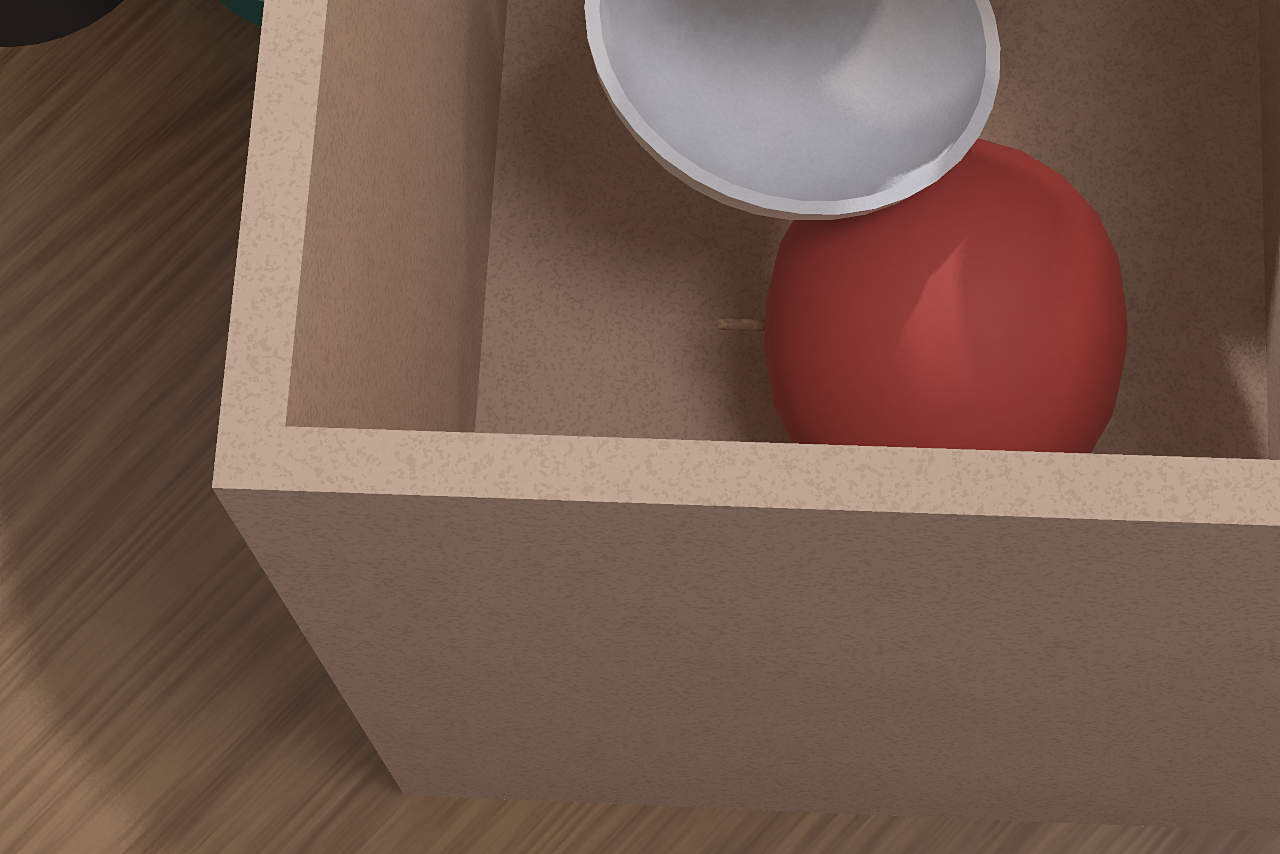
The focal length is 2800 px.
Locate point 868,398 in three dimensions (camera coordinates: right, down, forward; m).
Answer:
(0.046, -0.006, 0.567)

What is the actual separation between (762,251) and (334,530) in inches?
9.62

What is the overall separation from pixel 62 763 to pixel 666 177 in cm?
19.4

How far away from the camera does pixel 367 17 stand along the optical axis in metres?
0.474

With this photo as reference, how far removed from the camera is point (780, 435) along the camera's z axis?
25.13 inches

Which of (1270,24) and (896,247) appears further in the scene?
(1270,24)

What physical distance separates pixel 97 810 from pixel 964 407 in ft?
0.701

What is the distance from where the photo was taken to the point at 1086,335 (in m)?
0.569

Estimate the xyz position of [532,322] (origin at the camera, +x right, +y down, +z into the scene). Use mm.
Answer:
(-25, -24, 650)

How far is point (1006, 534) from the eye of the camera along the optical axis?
412 millimetres

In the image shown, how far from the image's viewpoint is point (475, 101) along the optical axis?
623 mm

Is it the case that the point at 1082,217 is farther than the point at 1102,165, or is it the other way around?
the point at 1102,165

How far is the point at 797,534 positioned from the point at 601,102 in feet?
0.885

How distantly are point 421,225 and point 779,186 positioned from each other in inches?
3.03

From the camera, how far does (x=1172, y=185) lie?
2.145 ft

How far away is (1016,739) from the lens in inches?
21.11

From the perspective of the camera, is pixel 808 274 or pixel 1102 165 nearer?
pixel 808 274

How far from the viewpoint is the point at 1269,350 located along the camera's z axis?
0.635 m

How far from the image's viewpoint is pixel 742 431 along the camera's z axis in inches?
25.16

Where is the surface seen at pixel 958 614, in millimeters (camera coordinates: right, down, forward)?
(52, 30, 454)

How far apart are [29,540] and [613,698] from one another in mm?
182
